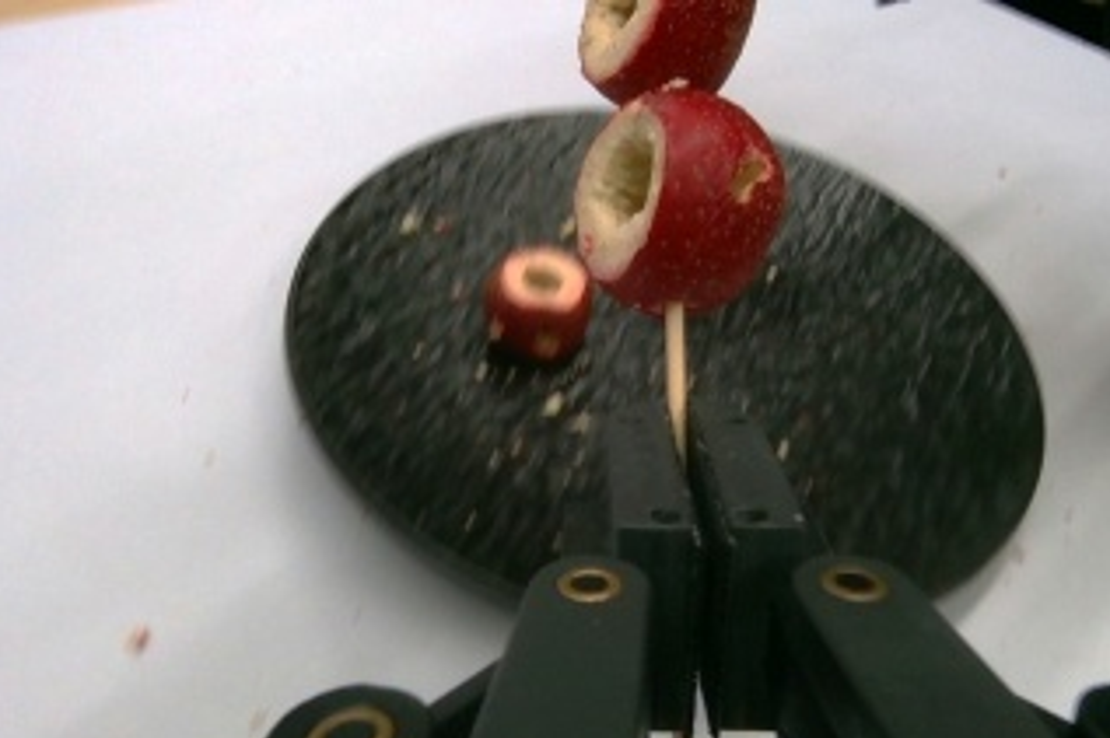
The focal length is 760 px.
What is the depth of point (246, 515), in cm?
18.1
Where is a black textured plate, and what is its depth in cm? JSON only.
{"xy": [863, 351], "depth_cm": 22.8}
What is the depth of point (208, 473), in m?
0.187
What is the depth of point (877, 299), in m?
0.242
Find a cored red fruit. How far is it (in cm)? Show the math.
Location: (677, 201)
Opposite edges: (679, 89), (679, 302)
Size in pixels = 302 - 89 = 213 px
Actual size ≈ 2.4 cm
Distance = focal length * actual size / size in pixels = 760 * 2.4 / 213 = 8.6 cm
